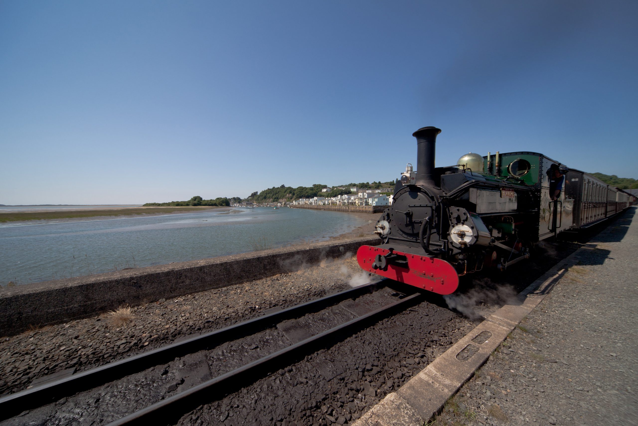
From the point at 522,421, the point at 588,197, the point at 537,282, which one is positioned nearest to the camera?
the point at 522,421

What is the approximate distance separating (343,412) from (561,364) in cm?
269

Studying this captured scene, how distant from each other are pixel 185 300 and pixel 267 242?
43.4ft

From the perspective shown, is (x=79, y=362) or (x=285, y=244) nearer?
(x=79, y=362)

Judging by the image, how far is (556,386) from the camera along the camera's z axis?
96.7 inches

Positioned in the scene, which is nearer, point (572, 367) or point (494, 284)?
point (572, 367)

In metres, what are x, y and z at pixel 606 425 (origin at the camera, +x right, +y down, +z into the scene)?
(2.50, 1.84, 2.05)

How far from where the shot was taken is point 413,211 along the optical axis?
16.4 feet

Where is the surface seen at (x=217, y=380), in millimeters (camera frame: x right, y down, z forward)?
(-1038, 1721, 2422)

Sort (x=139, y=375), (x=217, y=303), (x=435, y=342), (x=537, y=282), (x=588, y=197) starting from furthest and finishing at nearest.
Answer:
(x=588, y=197) → (x=537, y=282) → (x=217, y=303) → (x=435, y=342) → (x=139, y=375)

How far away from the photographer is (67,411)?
2.30 meters

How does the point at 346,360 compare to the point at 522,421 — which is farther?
the point at 346,360

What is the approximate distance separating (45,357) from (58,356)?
135 mm

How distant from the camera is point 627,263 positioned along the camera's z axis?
22.2 ft

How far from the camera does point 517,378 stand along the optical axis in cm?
257

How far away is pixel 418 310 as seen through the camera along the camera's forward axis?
4.15 m

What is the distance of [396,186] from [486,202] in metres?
1.87

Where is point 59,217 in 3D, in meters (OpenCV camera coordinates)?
(-53.72, 1.03, 48.88)

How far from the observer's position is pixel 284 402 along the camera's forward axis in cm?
236

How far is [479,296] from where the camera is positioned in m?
4.77

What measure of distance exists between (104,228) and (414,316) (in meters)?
37.2

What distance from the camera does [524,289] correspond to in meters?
5.15

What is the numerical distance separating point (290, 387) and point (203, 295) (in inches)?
118
